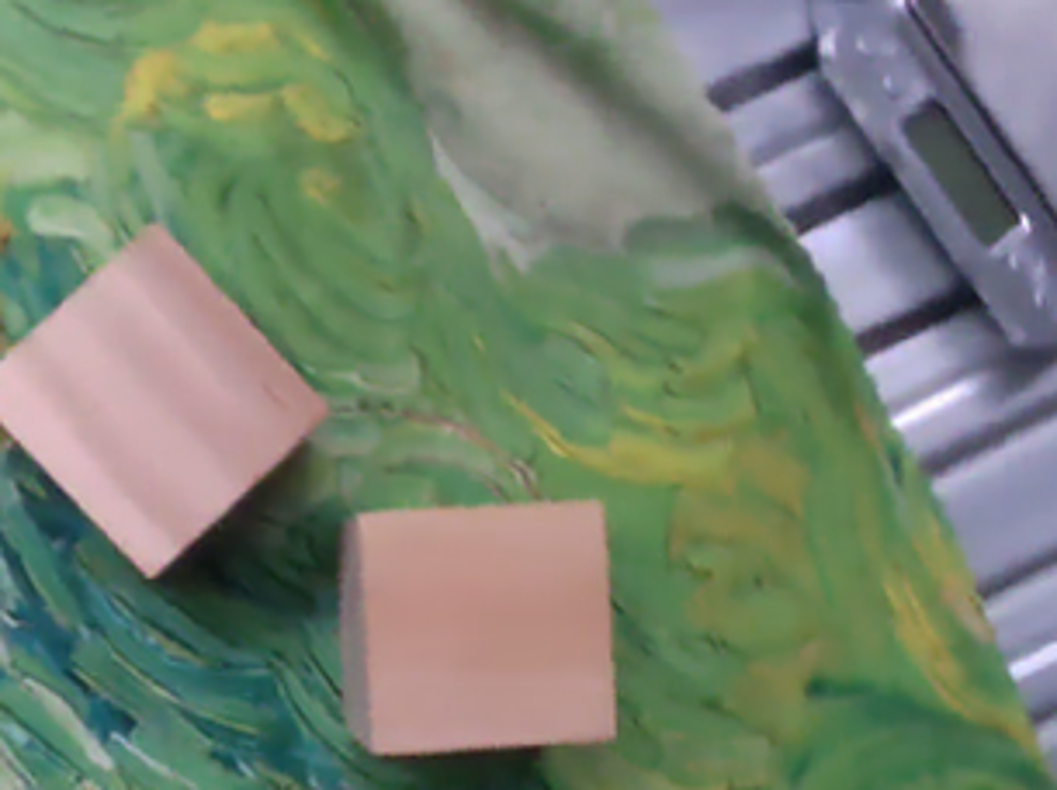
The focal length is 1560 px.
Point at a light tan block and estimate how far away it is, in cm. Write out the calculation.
Pixel: (150, 396)
Endpoints: (62, 304), (240, 498)
Size in the image = √((240 − 62)² + (498 − 304)²) = 263 px
Real size ≈ 6.1 cm
Depth = focal length × real size / size in the image = 1560 × 6.1 / 263 = 36.2 cm
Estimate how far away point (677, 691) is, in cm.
44.0
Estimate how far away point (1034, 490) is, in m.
0.453
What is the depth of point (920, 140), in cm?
43.0
